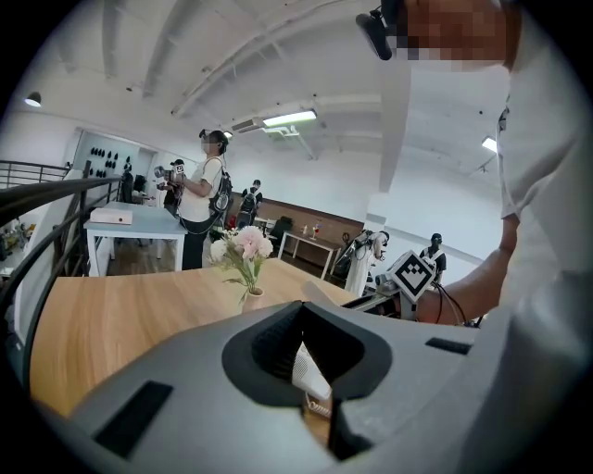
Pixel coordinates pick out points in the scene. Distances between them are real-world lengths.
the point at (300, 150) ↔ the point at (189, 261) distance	152.2 inches.
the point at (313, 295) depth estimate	9.4 inches.
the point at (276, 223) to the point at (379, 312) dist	148.2 inches.
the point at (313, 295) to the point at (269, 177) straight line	181.1 inches.
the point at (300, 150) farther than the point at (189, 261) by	100.2 inches.
